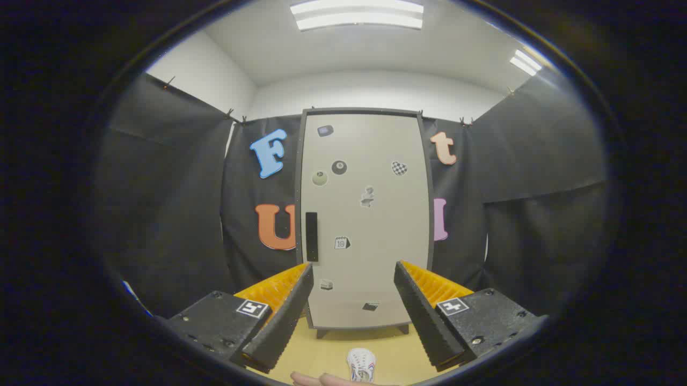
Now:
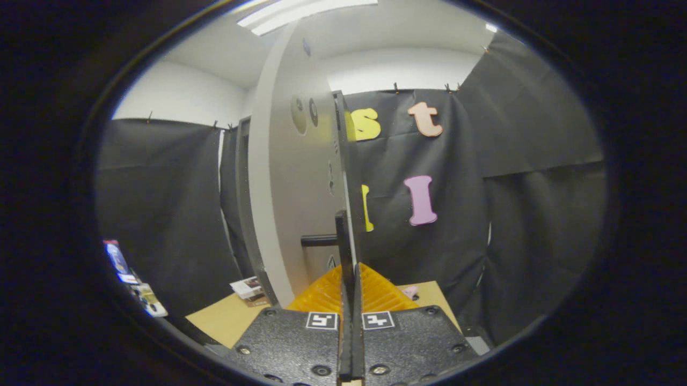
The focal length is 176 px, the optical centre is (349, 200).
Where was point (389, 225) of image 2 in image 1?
hidden
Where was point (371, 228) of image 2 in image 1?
hidden
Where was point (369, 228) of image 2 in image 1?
hidden
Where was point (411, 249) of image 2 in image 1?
hidden
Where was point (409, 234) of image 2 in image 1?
hidden
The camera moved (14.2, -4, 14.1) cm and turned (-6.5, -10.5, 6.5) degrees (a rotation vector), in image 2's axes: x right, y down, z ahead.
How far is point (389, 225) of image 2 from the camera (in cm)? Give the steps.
Same point in image 1: hidden, so can't triangulate
Depth ≈ 103.4 cm
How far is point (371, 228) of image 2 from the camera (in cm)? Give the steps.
Same point in image 1: hidden, so can't triangulate
Depth ≈ 106.4 cm
